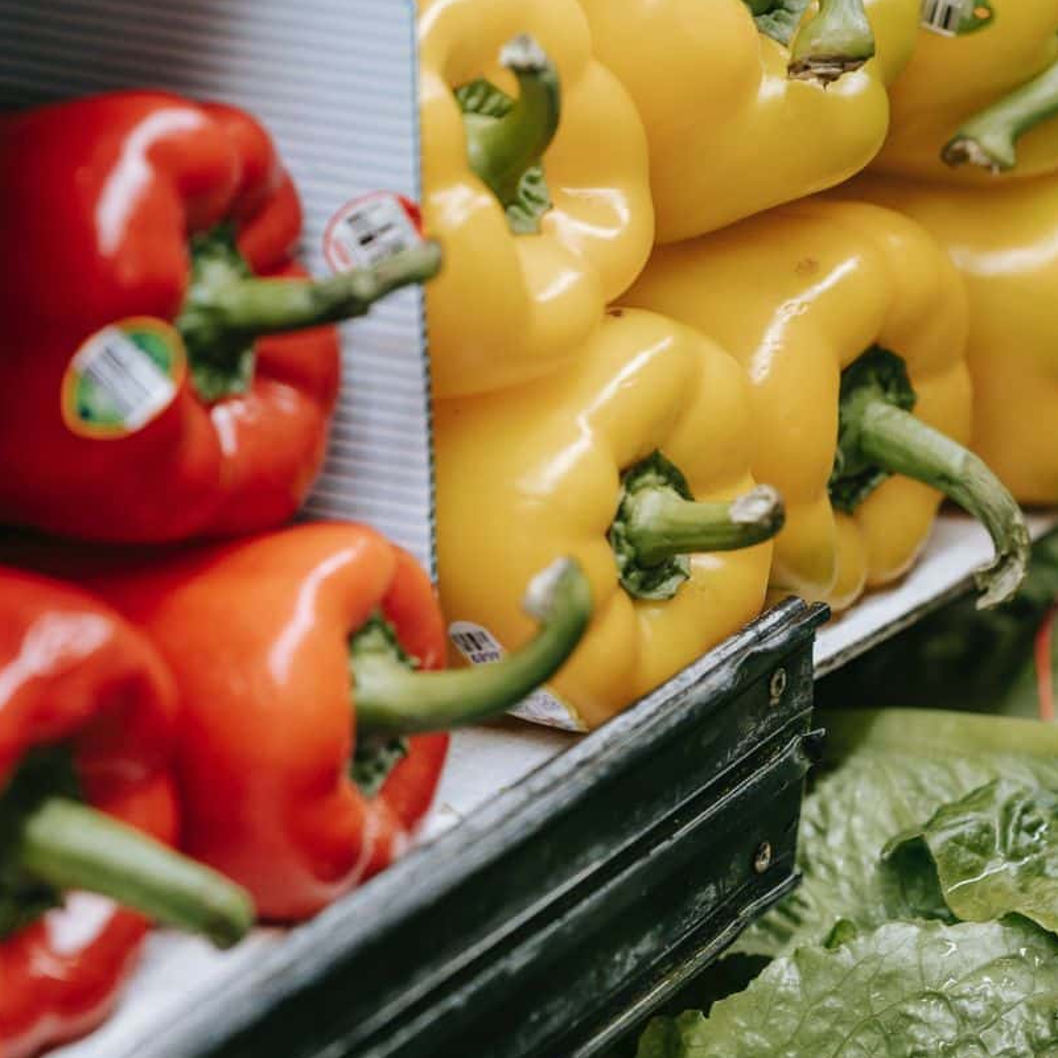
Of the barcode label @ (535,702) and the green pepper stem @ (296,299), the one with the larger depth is the barcode label.
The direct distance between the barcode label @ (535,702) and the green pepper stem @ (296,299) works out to 11.7 cm.
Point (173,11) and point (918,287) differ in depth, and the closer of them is point (173,11).
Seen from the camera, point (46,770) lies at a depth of 47.3 cm.
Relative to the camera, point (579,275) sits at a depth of 56.9 cm.
